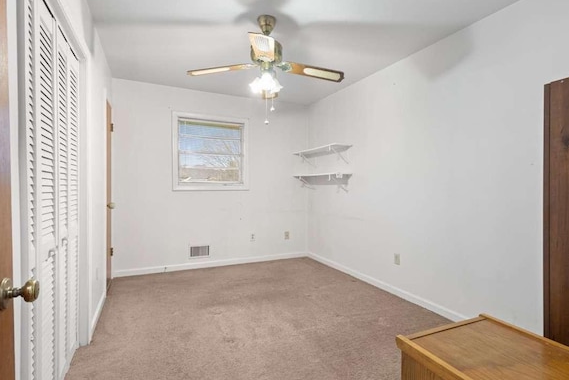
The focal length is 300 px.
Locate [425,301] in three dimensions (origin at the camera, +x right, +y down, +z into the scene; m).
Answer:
(1.34, 1.06, 2.79)

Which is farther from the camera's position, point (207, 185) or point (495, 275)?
point (207, 185)

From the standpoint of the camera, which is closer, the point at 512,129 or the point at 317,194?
the point at 512,129

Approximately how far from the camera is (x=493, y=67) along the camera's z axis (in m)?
2.25

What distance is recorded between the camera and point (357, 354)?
2029 millimetres

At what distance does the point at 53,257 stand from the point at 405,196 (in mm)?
2843

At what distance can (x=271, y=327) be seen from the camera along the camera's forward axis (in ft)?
8.04

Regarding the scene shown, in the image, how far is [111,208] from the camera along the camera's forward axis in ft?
11.6

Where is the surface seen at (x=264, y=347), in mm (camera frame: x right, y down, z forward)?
(-140, 1129, 2148)

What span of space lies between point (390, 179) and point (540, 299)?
1655 mm

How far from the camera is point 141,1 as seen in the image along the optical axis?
2.25 meters

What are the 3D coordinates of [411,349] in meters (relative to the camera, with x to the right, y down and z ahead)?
(0.46, 0.58, 1.07)

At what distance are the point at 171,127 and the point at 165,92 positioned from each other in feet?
1.51

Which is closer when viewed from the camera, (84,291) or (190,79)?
(84,291)

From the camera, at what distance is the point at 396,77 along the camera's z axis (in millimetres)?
3183

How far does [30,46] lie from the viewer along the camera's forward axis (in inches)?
48.6

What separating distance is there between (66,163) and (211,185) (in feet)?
8.30

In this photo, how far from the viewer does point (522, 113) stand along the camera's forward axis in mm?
2062

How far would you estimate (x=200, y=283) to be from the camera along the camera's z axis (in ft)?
11.8

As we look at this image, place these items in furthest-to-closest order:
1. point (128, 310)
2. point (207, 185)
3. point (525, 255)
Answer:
point (207, 185), point (128, 310), point (525, 255)

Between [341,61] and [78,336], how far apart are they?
10.9ft

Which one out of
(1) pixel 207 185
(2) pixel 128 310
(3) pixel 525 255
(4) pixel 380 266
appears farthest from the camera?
(1) pixel 207 185

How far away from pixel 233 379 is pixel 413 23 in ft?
9.56
